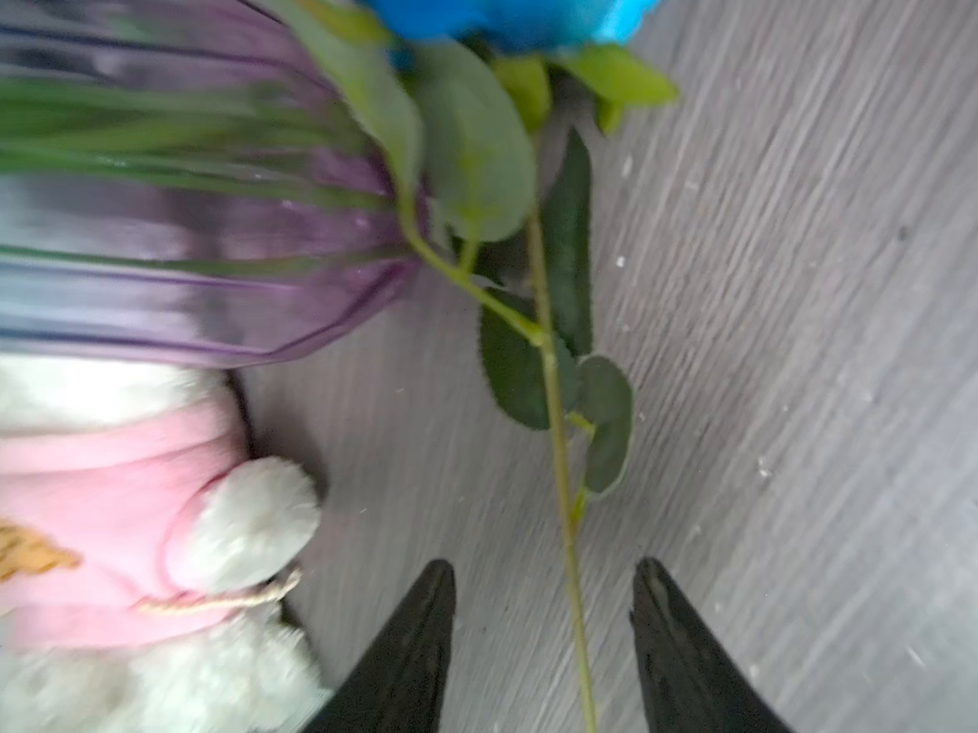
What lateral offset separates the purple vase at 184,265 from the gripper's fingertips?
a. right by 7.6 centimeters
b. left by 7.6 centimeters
b. left by 7.6 centimeters
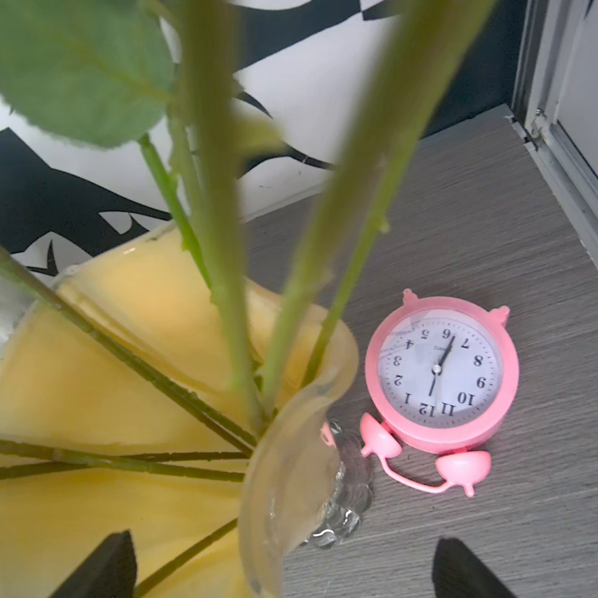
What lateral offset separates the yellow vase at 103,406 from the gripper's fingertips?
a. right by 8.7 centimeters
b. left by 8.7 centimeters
b. left by 8.7 centimeters
